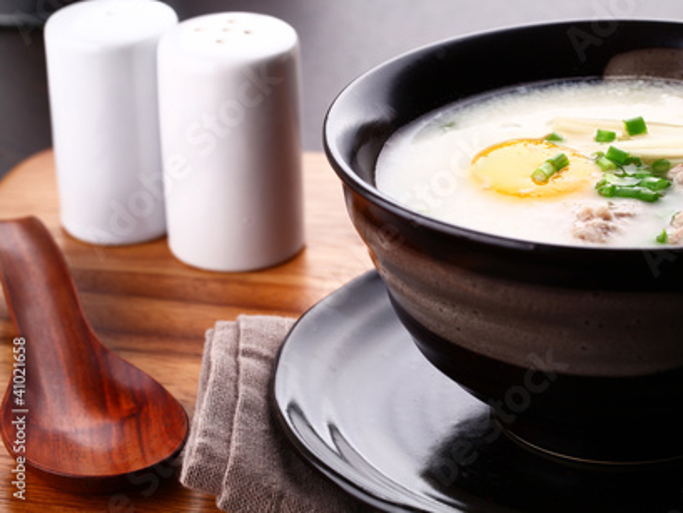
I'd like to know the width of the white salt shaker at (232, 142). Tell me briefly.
Just about 44mm.

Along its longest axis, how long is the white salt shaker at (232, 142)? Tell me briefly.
Looks like 83mm.

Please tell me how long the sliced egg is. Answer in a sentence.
It measures roughly 33mm.

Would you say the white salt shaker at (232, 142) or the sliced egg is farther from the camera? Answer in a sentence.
The more distant is the white salt shaker.

